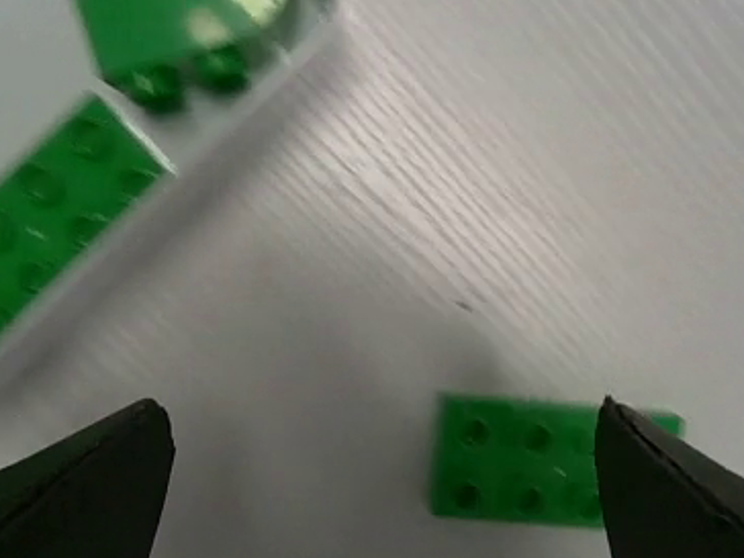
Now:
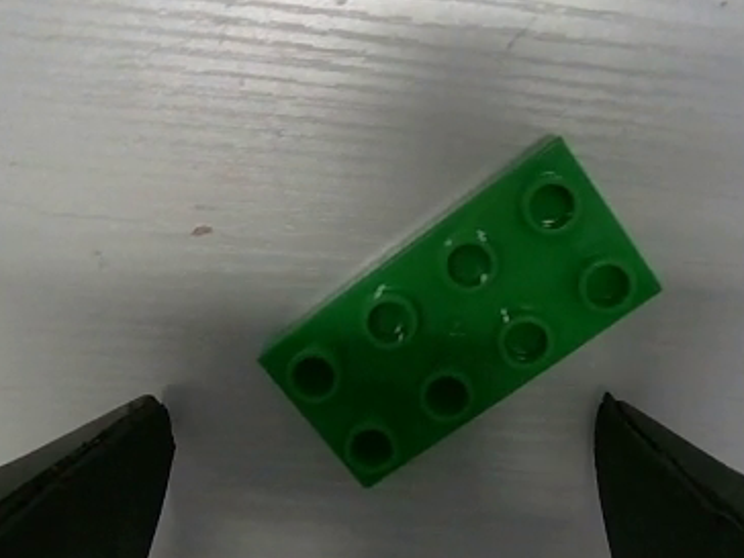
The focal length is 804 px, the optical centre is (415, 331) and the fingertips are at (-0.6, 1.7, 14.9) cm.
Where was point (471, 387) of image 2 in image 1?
[548, 506]
